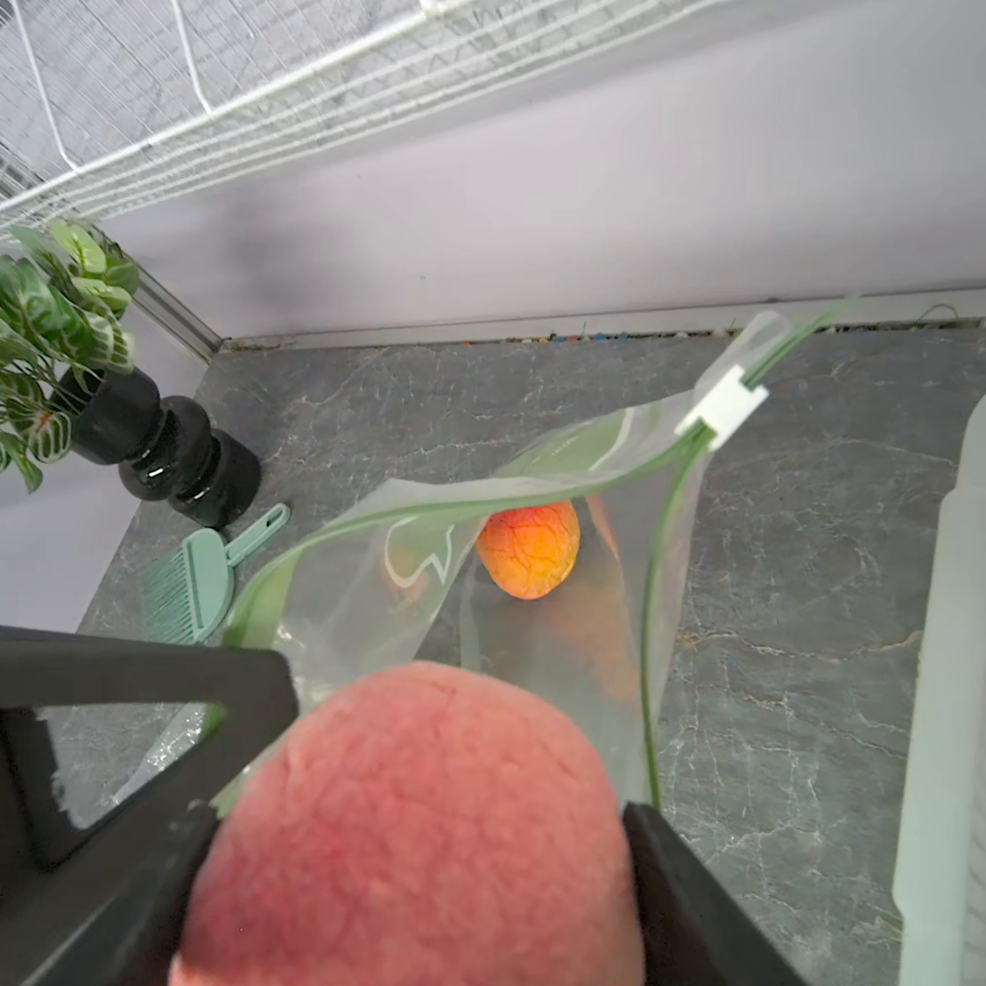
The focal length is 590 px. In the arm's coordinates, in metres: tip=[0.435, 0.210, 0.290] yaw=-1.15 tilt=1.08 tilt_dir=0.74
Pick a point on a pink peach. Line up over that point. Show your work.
Pink peach: pixel (407, 909)
Going straight down, the gripper lands at: (417, 847)
Gap right in the picture ≈ 0.011 m
Gap up in the picture ≈ -0.007 m
Picture right, in the arm's axes = (cos(yaw), sin(yaw)) = (cos(-1.15), sin(-1.15)) = (0.408, -0.913)
Picture up, in the arm's axes = (-sin(yaw), cos(yaw)) = (0.913, 0.408)
Move = gap right × picture right + gap up × picture up = 0.011 × (0.408, -0.913) + (-0.007) × (0.913, 0.408) = (-0.002, -0.013) m
New position = tip + move = (0.435, 0.210) + (-0.002, -0.013) = (0.433, 0.197) m
Length of the move = √((-0.002)² + (-0.013)²) = 0.013 m
Lined up before the move (within 0.02 m)? 0.013 < 0.02, so yes
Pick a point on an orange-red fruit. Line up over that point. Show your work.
Orange-red fruit: pixel (529, 549)
Going straight down, the gripper lands at: (417, 847)
Gap right in the picture ≈ -0.043 m (as if seen from straight overhead; perspective puts the point's pixel right of the landing spot)
Gap up in the picture ≈ 0.149 m
Picture right, in the arm's axes = (cos(yaw), sin(yaw)) = (cos(-1.15), sin(-1.15)) = (0.408, -0.913)
Picture up, in the arm's axes = (-sin(yaw), cos(yaw)) = (0.913, 0.408)
Move = gap right × picture right + gap up × picture up = -0.043 × (0.408, -0.913) + 0.149 × (0.913, 0.408) = (0.118, 0.100) m
New position = tip + move = (0.435, 0.210) + (0.118, 0.100) = (0.553, 0.310) m
Length of the move = √(0.118² + 0.100²) = 0.155 m
Lined up before the move (within 0.02 m)? 0.155 ≥ 0.02, so no
